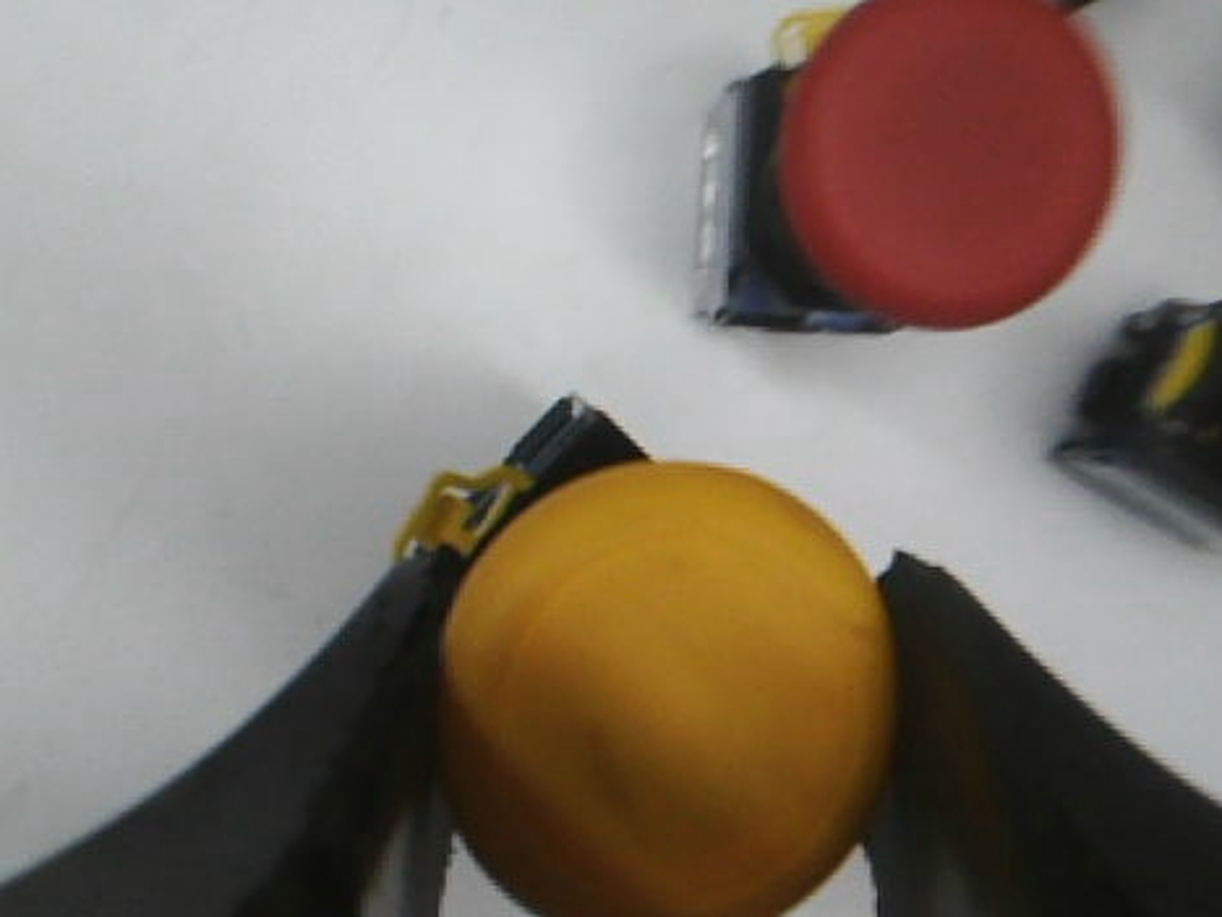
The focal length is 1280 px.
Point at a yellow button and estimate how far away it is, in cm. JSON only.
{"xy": [669, 698], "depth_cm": 10.6}
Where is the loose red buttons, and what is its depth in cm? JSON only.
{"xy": [946, 147], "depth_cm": 14.0}
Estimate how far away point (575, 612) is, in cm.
10.7
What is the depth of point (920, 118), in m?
0.139
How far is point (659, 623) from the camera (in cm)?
10.7
